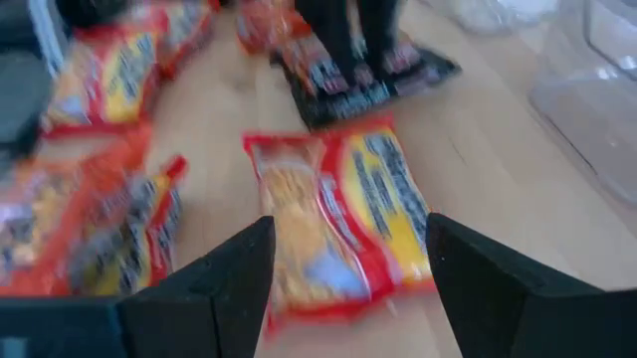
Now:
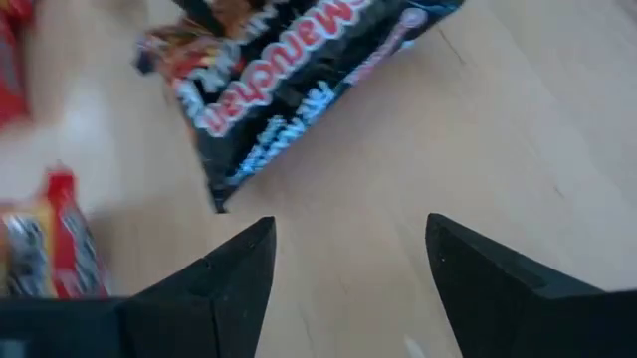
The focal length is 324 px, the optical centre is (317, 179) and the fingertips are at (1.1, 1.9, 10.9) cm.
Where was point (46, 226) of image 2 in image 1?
[159, 189]
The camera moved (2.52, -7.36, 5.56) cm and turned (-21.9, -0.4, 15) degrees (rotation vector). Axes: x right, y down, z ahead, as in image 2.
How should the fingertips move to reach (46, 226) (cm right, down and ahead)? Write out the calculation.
Same point in image 1: (159, 189)
Lens distortion: small
With the camera's turn undone = (159, 189) rotated by (21.9, 0.4, -15) degrees = (147, 105)
Parallax in y = 105 - 226 = -121 px
Pixels from centre = 105 - 179 = -74 px
Depth = (focal length * move down - pixels from centre * move ahead) / parallax = (324 * (-7.36) - (-74) * 5.56) / (-121) = (-2384.64 - (-411.44)) / (-121) = -1973.2 / (-121) = 16.3 cm
Right of the camera ≈ -13.8 cm
Down from the camera ≈ 2.4 cm
Offset = (right, down, depth) - fingertips = (-13.8, 2.4, 16.3) - (1.1, 1.9, 10.9) = (-14.9, 0.5, 5.4) cm
If I closed now, would that point be between the fingertips? no
